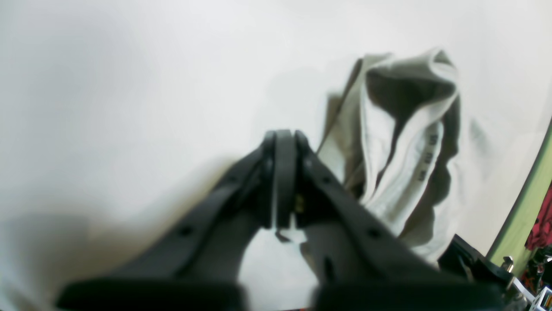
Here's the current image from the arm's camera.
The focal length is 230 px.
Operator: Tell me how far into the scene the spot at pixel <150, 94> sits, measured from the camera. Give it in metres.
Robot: around 0.123 metres
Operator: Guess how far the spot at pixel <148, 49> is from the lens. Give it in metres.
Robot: around 0.117 metres
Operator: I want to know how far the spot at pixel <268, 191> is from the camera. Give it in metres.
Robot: around 0.098 metres
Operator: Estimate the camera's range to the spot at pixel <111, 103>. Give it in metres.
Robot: around 0.117 metres
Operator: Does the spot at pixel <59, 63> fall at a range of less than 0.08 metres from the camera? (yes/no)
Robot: no
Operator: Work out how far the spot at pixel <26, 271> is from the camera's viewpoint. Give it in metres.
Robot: around 0.121 metres
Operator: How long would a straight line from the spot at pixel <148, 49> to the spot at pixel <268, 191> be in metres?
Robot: around 0.094 metres
